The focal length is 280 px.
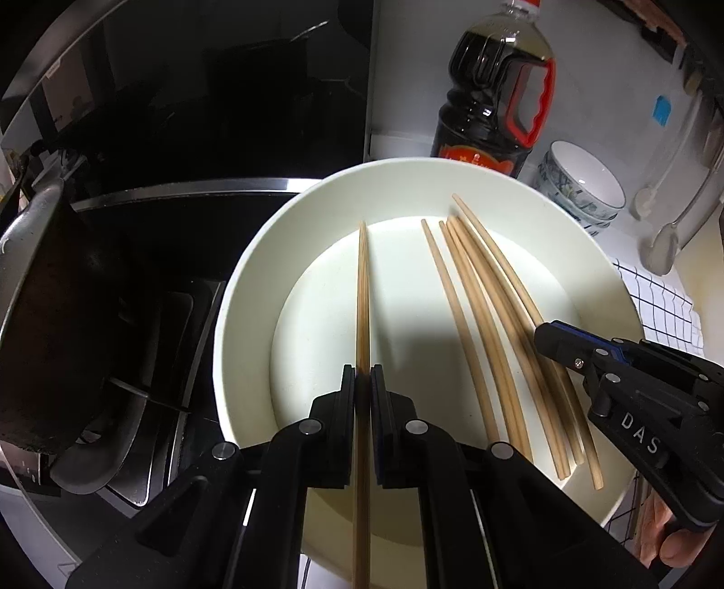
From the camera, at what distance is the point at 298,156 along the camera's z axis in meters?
0.259

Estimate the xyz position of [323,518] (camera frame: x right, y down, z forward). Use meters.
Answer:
(-0.020, 0.108, 0.109)

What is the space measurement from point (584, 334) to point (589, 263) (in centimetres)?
11.2

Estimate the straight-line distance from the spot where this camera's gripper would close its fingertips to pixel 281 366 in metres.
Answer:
0.062

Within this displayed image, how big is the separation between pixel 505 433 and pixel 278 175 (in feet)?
1.059

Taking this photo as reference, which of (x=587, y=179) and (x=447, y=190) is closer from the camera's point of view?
(x=447, y=190)

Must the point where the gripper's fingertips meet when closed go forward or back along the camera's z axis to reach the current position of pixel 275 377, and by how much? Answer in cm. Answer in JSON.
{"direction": "forward", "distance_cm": 3.2}

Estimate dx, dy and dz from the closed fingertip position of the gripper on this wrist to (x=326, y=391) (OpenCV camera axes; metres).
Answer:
(-0.021, 0.019, 0.031)

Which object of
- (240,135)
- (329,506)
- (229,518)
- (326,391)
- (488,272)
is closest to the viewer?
(229,518)

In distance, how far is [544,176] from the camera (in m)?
0.242

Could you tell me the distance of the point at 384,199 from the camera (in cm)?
21.2

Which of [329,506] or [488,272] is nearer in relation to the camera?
[329,506]

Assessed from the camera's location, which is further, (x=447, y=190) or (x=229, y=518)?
(x=447, y=190)

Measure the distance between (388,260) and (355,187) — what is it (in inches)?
2.43

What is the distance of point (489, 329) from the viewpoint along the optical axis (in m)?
0.185

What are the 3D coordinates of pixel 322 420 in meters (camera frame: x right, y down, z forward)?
(-0.013, 0.038, 0.085)

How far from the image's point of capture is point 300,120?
22.2cm

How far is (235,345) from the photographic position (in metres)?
0.127

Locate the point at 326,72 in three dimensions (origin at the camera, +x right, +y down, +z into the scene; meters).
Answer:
(-0.031, -0.199, 0.178)

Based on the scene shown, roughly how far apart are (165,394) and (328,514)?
0.417 ft

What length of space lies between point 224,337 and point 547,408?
20.7 cm

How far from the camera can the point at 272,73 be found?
0.177 meters

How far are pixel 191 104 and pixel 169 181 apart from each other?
12.8cm

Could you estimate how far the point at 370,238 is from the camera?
0.728ft

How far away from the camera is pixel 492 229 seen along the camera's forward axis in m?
0.234

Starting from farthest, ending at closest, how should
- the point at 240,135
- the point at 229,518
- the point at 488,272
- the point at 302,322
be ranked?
1. the point at 240,135
2. the point at 488,272
3. the point at 302,322
4. the point at 229,518

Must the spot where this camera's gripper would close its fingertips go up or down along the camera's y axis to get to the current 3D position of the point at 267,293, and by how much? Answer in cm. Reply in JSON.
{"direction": "up", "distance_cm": 4.1}
